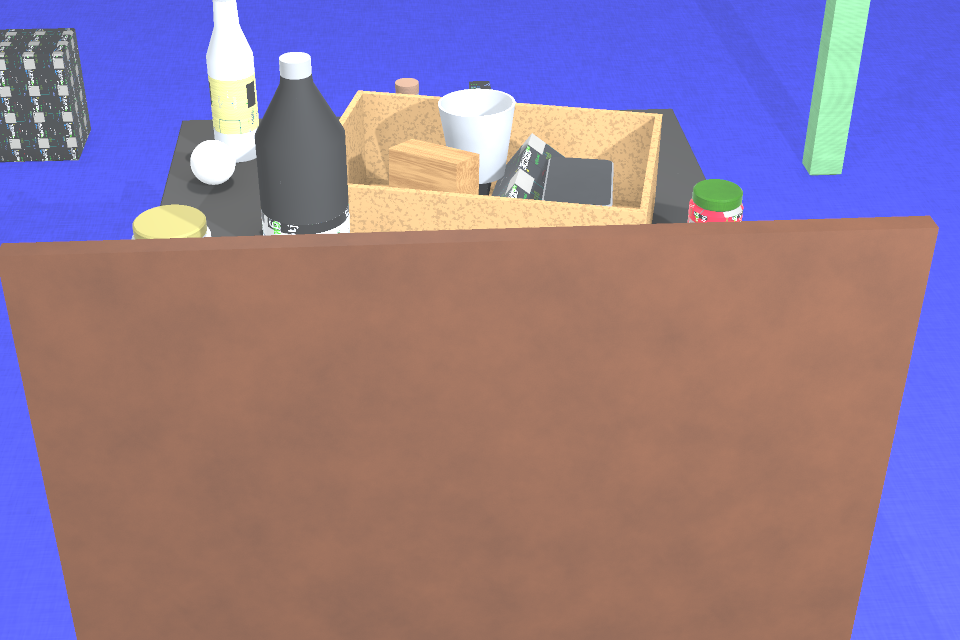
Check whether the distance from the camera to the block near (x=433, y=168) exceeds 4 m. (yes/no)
No
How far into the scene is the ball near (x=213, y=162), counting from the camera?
1.71 m
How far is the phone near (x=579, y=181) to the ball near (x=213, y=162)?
0.48 m
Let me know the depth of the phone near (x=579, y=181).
1.55 m
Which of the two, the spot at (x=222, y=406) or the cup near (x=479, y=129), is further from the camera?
The cup near (x=479, y=129)
